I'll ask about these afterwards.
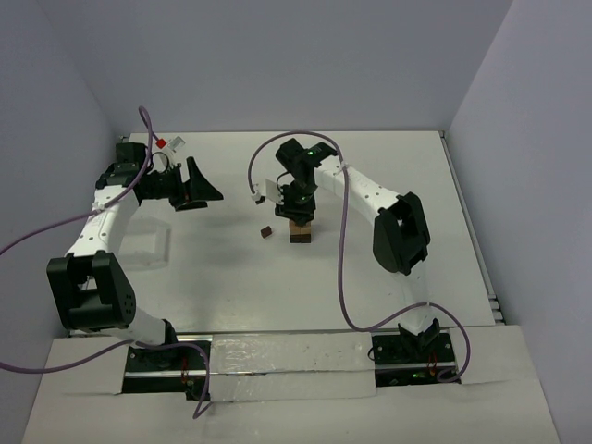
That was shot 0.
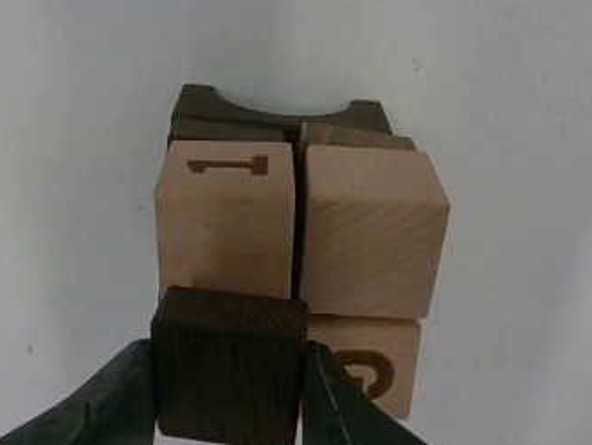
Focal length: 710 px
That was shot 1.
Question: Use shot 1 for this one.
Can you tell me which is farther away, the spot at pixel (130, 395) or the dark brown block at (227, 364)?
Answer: the dark brown block at (227, 364)

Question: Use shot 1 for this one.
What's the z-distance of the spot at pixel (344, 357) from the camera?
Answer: approx. 0.168 metres

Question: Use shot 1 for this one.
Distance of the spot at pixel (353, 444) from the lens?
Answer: approx. 0.088 metres

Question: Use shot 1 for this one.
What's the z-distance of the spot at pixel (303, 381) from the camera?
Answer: approx. 0.136 metres

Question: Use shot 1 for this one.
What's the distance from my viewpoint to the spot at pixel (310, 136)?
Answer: approx. 0.179 metres

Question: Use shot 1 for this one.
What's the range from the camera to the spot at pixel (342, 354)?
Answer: approx. 0.168 metres

